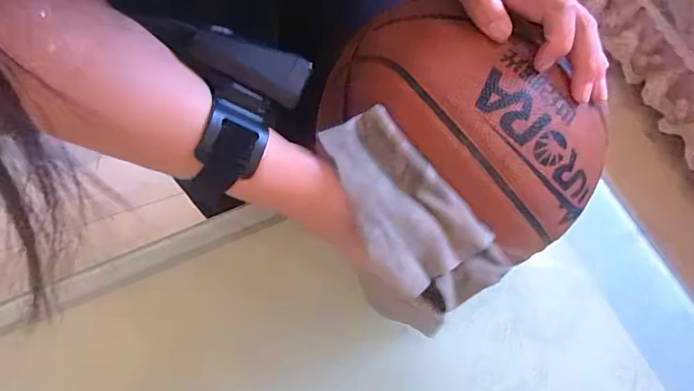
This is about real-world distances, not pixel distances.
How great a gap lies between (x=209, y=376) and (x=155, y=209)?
0.585 metres

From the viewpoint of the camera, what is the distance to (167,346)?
1.724ft

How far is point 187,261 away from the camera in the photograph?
21.17 inches

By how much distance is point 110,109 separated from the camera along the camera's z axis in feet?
0.866

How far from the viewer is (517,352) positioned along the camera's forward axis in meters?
0.460

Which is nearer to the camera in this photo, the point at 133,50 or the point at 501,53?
the point at 133,50

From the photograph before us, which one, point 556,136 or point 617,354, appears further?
point 617,354

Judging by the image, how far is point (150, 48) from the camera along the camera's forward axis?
0.909ft

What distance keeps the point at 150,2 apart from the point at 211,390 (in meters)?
0.387

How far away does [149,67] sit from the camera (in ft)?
0.908

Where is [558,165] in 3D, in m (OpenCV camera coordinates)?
(0.140, -0.020, 0.316)

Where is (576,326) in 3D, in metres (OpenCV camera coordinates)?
(0.224, 0.128, 0.466)

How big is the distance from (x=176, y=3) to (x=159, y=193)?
0.740 metres

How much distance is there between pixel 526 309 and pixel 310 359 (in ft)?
0.762

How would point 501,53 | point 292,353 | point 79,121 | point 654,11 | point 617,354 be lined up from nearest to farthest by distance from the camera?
point 79,121
point 501,53
point 617,354
point 292,353
point 654,11

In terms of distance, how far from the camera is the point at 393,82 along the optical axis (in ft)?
1.079

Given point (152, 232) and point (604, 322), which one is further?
point (152, 232)

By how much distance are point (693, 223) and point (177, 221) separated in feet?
3.517

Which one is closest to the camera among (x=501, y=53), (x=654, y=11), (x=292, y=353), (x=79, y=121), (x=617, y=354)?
(x=79, y=121)

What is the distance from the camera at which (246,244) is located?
0.548m

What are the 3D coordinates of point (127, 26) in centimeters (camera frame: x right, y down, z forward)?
(-12.4, -9.6, 27.1)

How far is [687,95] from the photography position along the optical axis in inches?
35.76

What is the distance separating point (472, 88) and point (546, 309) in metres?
0.272
